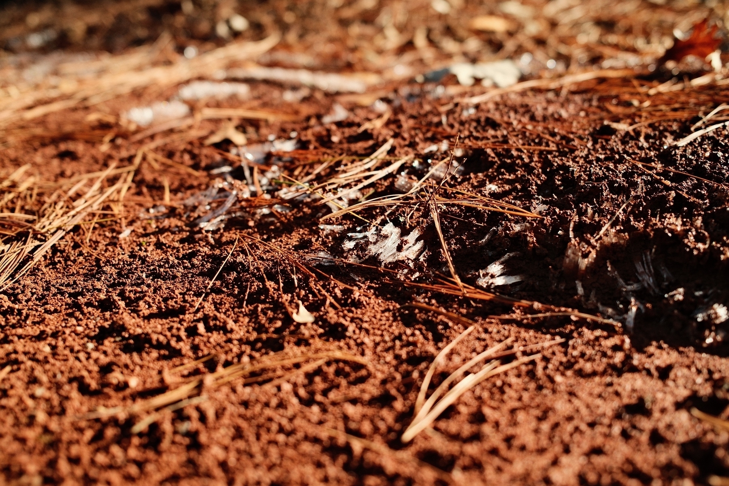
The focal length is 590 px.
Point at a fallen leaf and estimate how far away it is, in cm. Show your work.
Position in the image: (695, 43)
Edges: (661, 61), (716, 31)
Size in pixels = sqrt((716 - 661)^2 + (61 - 31)^2) = 63 px
True size: about 4.0 cm
Distance = focal length * true size / size in pixels = 590 * 4.0 / 63 = 37.5 cm
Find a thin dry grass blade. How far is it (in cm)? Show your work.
Position in the image: (435, 366)
Edges: (415, 410), (472, 326)
Size in pixels = sqrt((472 - 415)^2 + (410 - 326)^2) = 102 px
True size: about 4.1 cm
Distance = focal length * true size / size in pixels = 590 * 4.1 / 102 = 23.7 cm
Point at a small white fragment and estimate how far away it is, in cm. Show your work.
Position in the image: (488, 73)
Edges: (450, 71), (521, 73)
Size in pixels = sqrt((521 - 450)^2 + (73 - 71)^2) = 71 px
True size: about 4.9 cm
Distance = focal length * true size / size in pixels = 590 * 4.9 / 71 = 40.7 cm
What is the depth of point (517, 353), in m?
0.25
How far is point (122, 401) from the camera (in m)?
0.23
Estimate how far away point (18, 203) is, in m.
0.34
